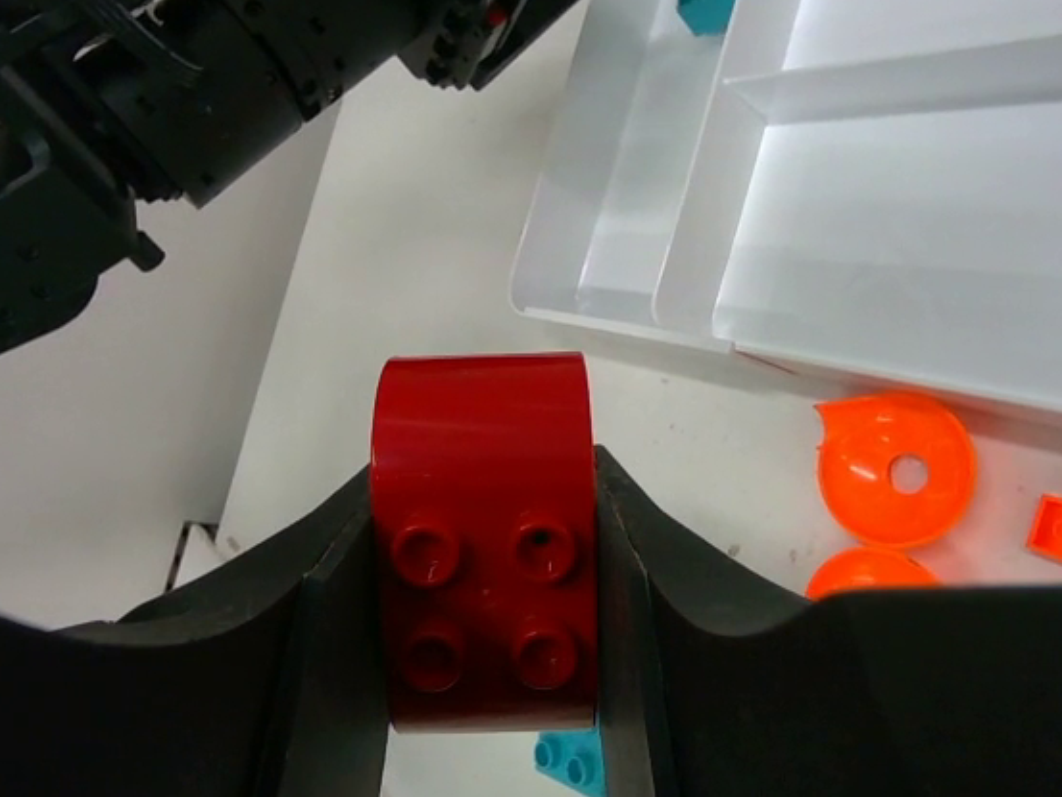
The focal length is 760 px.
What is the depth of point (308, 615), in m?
0.076
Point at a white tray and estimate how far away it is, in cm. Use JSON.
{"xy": [911, 110], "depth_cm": 26.1}
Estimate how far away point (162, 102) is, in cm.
22.5
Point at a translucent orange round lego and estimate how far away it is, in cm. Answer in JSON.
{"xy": [880, 436], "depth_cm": 23.7}
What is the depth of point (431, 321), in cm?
49.0
